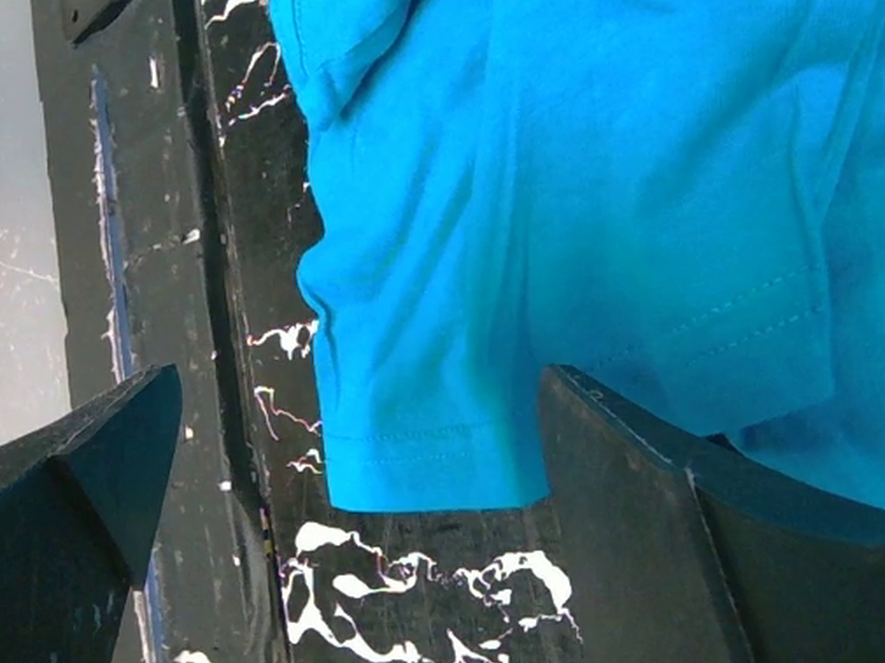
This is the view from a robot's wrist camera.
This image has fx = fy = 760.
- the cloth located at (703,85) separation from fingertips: 3.4 in.
